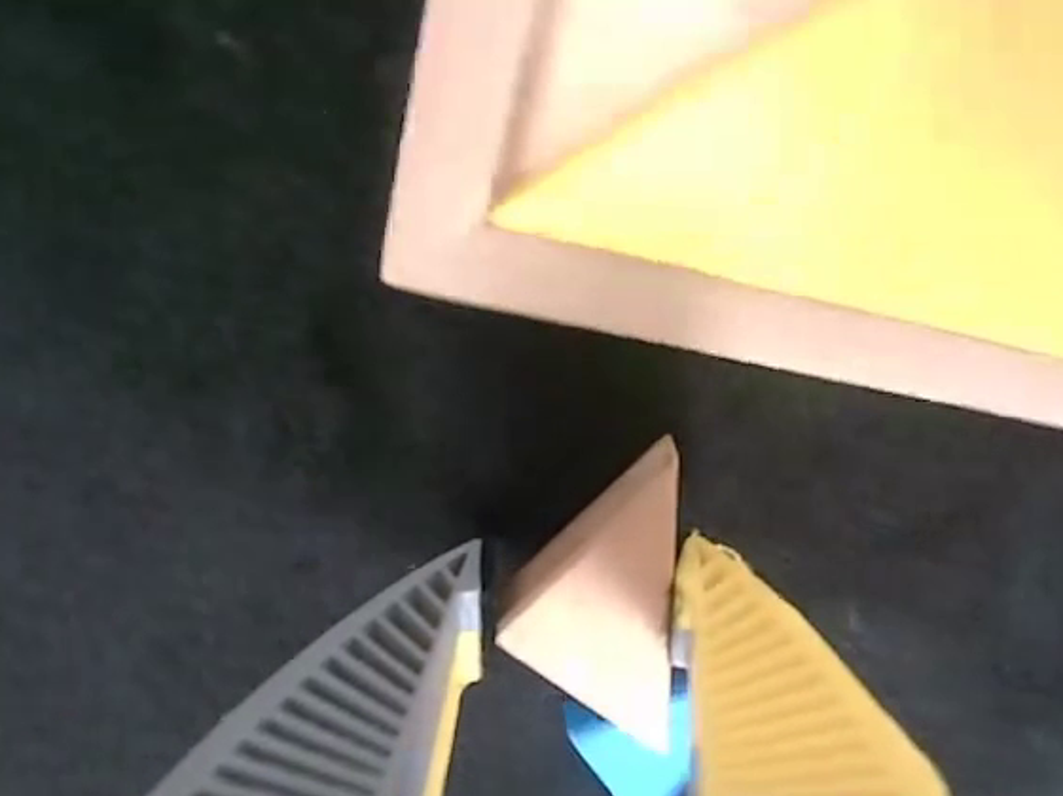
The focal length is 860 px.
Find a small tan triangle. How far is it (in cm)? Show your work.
Position in the image: (586, 618)
Opposite edges: (510, 589), (669, 595)
Size in pixels = √((669 − 510)² + (595 − 589)²) = 159 px
Real size ≈ 2.2 cm
Distance = focal length × real size / size in pixels = 860 × 2.2 / 159 = 11.9 cm
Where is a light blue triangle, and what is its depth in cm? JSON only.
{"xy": [645, 779], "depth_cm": 13.6}
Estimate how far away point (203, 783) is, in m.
0.08
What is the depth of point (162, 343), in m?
0.10
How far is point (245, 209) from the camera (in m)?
0.10
